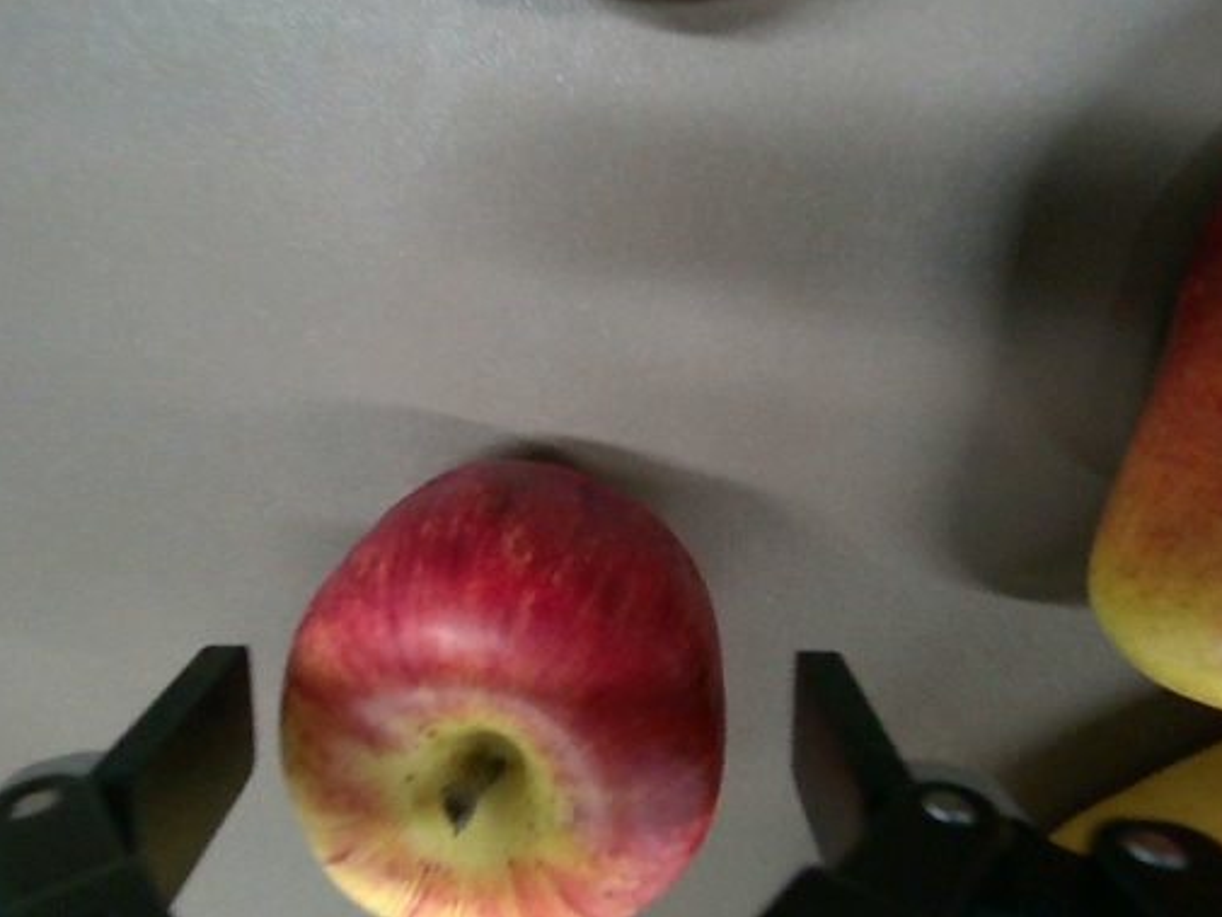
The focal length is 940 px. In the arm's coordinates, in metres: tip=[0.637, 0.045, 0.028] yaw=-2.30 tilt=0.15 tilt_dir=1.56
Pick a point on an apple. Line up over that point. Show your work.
Apple: pixel (506, 676)
Spot straight below the gripper: (522, 703)
Gap right in the picture ≈ 0.004 m
Gap up in the picture ≈ 0.024 m
Picture right, in the arm's axes = (cos(yaw), sin(yaw)) = (cos(-2.30), sin(-2.30)) = (-0.666, -0.746)
Picture up, in the arm's axes = (-sin(yaw), cos(yaw)) = (0.746, -0.666)
Move = gap right × picture right + gap up × picture up = 0.004 × (-0.666, -0.746) + 0.024 × (0.746, -0.666) = (0.015, -0.019) m
Target = tip + move = (0.637, 0.045) + (0.015, -0.019) = (0.652, 0.026) m
Distance to move = √(0.015² + (-0.019)²) = 0.024 m
Already lined up (within 0.02 m)? 0.024 ≥ 0.02, so no
